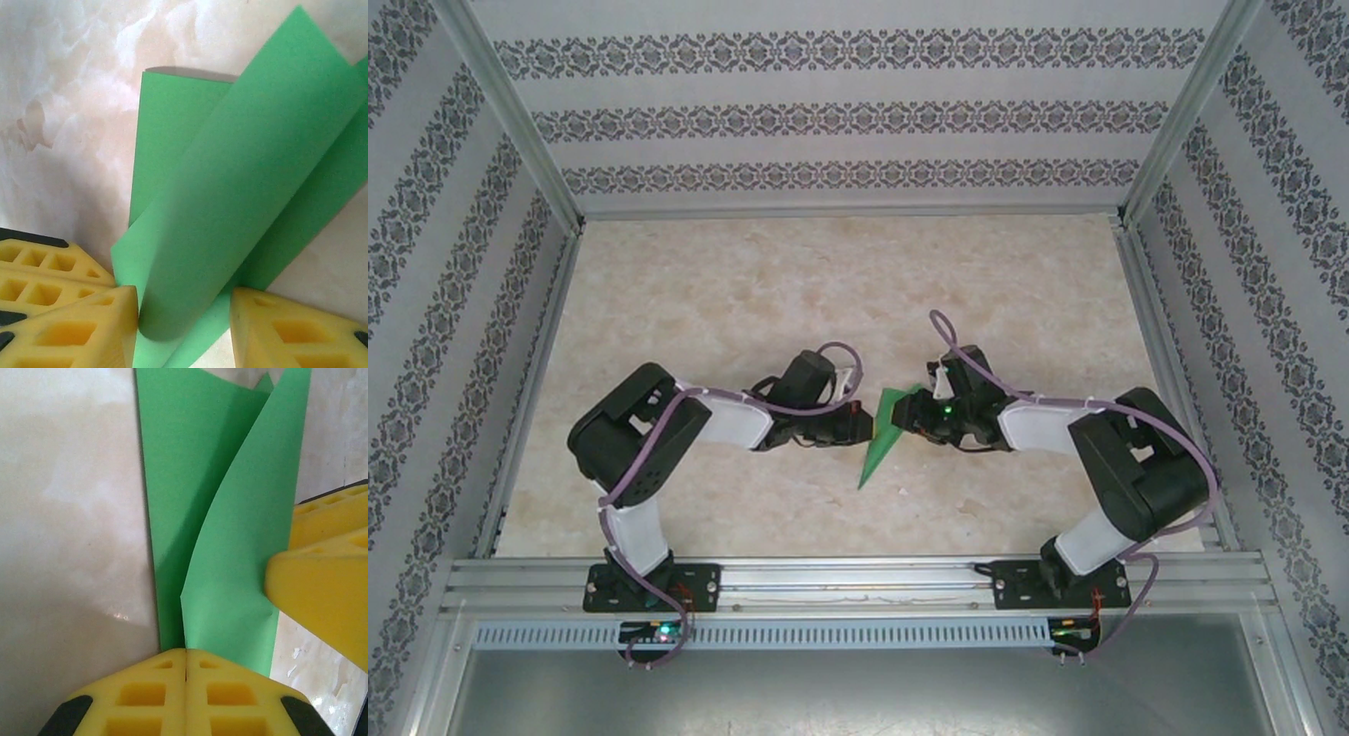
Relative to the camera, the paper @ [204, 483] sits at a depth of 10.0 cm.
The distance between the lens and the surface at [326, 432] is 18.0 cm.
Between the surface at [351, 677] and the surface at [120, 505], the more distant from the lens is the surface at [351, 677].
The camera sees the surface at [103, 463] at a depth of 7.6 cm.
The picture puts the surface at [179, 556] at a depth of 9.5 cm.
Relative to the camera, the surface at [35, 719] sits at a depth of 6.8 cm.
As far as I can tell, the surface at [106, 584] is 7.9 cm from the camera.
